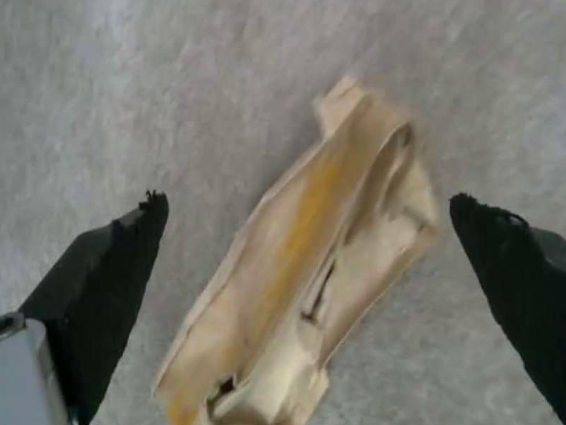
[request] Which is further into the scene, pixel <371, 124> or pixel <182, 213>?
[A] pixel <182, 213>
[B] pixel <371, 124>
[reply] [A] pixel <182, 213>
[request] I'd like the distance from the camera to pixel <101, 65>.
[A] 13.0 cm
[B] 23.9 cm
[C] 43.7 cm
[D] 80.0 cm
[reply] [B] 23.9 cm
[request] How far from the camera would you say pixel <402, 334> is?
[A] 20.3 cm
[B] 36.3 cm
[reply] [A] 20.3 cm
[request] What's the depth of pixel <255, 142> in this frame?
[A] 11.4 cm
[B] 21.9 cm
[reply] [B] 21.9 cm
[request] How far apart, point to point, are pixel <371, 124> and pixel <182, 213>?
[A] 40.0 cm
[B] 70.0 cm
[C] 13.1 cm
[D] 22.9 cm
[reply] [C] 13.1 cm
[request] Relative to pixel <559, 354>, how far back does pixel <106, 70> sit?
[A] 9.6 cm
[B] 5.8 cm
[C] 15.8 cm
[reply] [C] 15.8 cm
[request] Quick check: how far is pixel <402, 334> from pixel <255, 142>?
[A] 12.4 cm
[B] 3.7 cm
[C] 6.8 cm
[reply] [A] 12.4 cm
